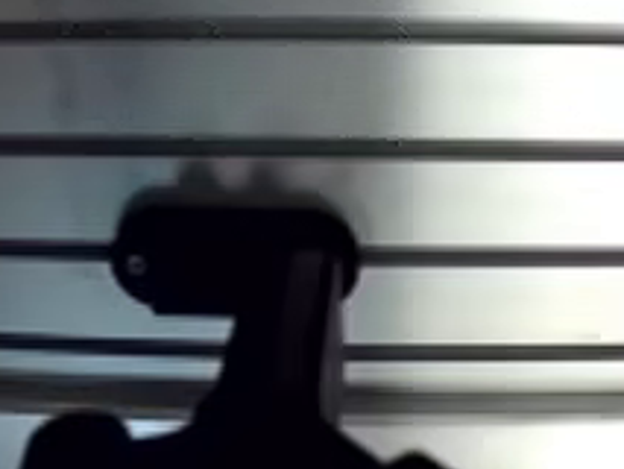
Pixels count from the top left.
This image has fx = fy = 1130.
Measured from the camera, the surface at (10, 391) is 20.3 in away.
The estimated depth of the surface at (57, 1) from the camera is 16.7 in.
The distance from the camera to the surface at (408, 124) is 17.4 in.
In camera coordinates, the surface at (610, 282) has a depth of 18.6 in.
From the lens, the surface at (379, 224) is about 18.3 in away.
